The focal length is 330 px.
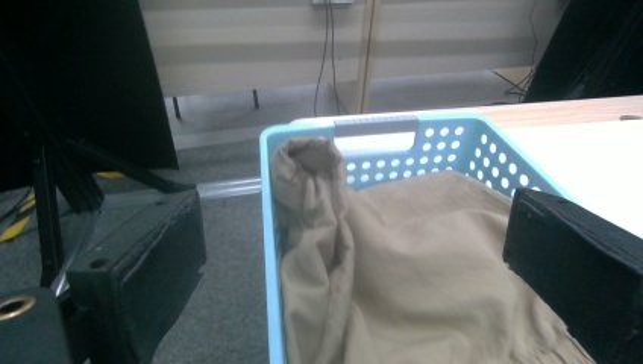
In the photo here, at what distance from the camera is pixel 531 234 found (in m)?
0.082

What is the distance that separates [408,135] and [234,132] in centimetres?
137.9

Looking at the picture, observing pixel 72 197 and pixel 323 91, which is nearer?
pixel 72 197

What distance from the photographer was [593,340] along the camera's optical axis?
0.219 feet

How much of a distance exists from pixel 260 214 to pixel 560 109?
963 mm

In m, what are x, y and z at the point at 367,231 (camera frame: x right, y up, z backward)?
(0.032, -0.035, -0.233)

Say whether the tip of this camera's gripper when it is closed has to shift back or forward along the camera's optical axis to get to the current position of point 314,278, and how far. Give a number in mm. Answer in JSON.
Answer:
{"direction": "forward", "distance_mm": 73}

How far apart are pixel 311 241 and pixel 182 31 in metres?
1.308

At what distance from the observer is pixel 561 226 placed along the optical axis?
0.237ft

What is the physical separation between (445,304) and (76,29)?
1.152 m

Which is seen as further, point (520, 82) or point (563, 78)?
point (520, 82)

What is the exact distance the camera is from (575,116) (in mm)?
528

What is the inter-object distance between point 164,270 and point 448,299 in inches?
7.52

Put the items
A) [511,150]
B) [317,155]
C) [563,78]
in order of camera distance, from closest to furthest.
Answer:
1. [317,155]
2. [511,150]
3. [563,78]

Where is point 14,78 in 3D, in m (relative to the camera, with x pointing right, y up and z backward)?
(-0.802, 0.270, -0.853)

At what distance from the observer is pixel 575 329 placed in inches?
2.79

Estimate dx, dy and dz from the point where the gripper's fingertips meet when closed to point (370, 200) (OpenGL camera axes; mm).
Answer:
(36, -11, -195)

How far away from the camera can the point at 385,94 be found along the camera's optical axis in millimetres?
1912

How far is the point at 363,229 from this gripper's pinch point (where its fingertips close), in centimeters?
12.4

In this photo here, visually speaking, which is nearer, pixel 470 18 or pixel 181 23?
pixel 181 23

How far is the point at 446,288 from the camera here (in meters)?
0.215

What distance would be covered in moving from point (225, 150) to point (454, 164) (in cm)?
127.6

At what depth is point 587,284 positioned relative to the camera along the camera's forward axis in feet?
0.219

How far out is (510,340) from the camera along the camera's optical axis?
0.197 m

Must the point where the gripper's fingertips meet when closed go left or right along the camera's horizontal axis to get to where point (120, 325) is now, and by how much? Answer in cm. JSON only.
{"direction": "left", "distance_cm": 4.6}

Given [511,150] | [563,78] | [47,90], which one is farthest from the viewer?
[563,78]

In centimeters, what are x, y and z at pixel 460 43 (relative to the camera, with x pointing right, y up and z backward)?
(65.6, 65.8, -155.4)
